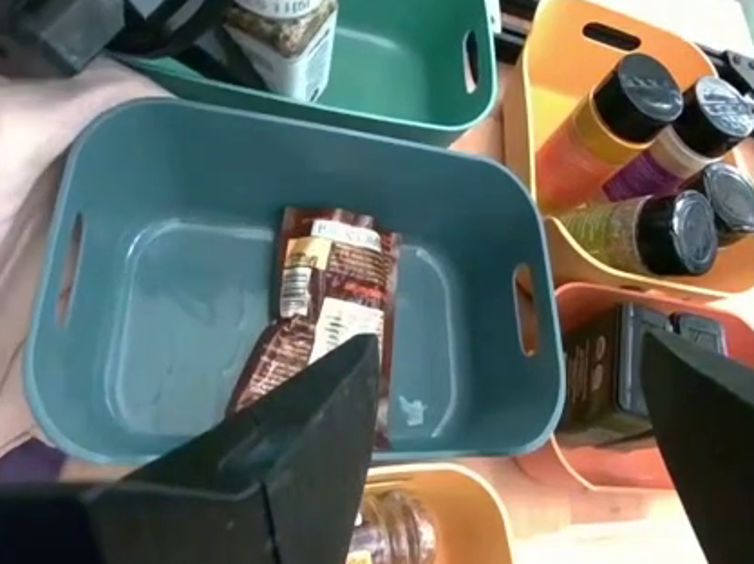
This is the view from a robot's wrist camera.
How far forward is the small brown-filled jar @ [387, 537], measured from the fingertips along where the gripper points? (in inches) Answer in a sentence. Ignoring sideways offset, the small brown-filled jar @ [387, 537] is ahead of the fingertips along the gripper's pointing direction by 3.9 inches.
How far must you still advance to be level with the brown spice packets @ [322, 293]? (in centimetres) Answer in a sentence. Along where the gripper points, the separation between its tips and the brown spice packets @ [322, 293] is 17.6 centimetres.
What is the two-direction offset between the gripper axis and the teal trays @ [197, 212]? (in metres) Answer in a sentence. In the end effector's frame, pointing the fingers straight at the teal trays @ [197, 212] calls for a shift of 0.139 metres left and 0.024 metres down.
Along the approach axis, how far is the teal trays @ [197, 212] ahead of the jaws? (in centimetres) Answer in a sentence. Along the gripper's pointing direction, the teal trays @ [197, 212] lies ahead of the fingertips by 19.7 centimetres.
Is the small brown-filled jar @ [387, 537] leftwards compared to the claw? Yes
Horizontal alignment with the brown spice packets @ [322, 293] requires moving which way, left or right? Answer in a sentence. To reach the brown spice packets @ [322, 293], the hand has to go left.
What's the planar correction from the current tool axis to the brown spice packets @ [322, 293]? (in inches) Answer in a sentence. The sideways and vertical offset from the gripper's axis to the brown spice packets @ [322, 293] is 2.9 inches left and 2.4 inches down.
